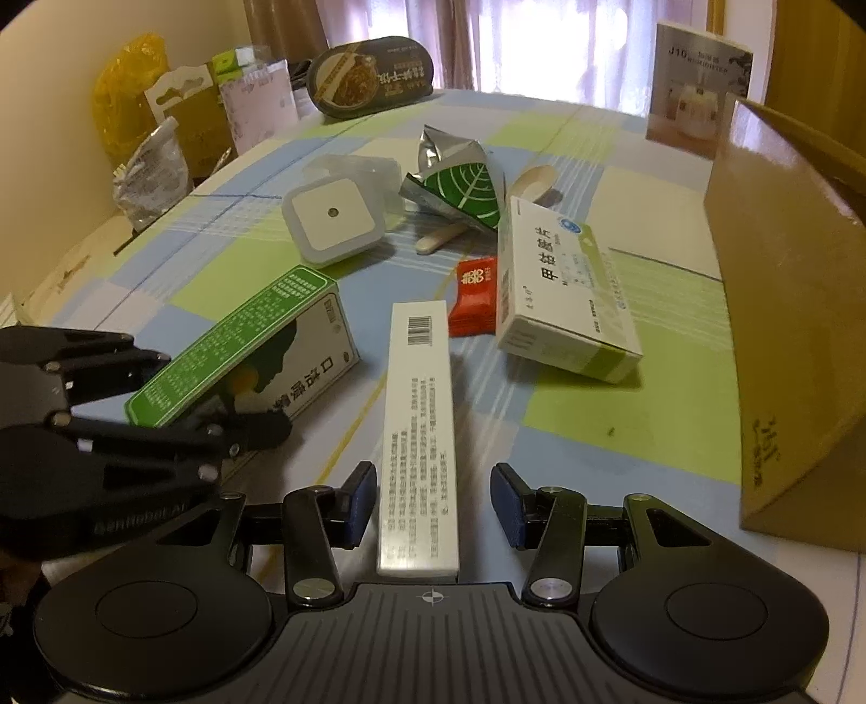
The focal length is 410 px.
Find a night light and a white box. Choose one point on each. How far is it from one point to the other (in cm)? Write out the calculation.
Night light: pixel (333, 219), depth: about 26.4 cm
White box: pixel (419, 433), depth: about 13.0 cm
Offset across the image: about 14.4 cm
Depth offset = 26.4 - 13.0 = 13.4 cm
Straight-line distance = sqrt(offset across the image^2 + depth offset^2) = sqrt(14.4^2 + 13.4^2) = 19.7 cm
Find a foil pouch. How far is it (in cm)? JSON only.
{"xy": [460, 183], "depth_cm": 26.9}
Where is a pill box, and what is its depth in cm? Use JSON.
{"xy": [563, 292], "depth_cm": 19.2}
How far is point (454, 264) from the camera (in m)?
0.274
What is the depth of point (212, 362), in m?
0.153
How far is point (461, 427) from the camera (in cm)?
19.1
